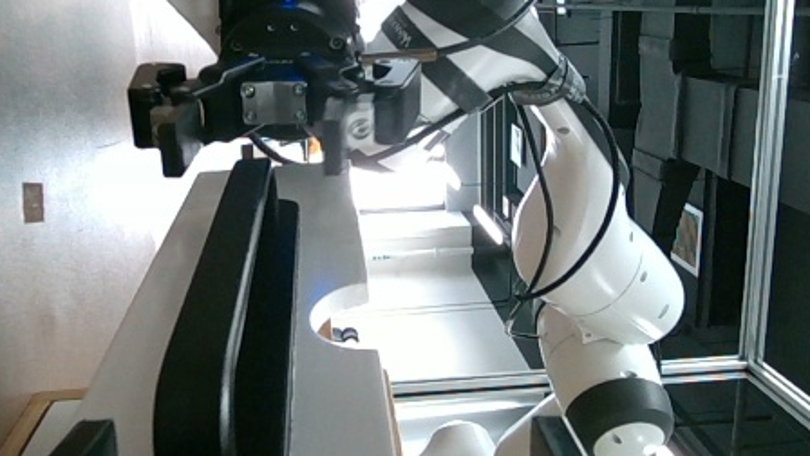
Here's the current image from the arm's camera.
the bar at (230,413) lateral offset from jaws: 2 cm left
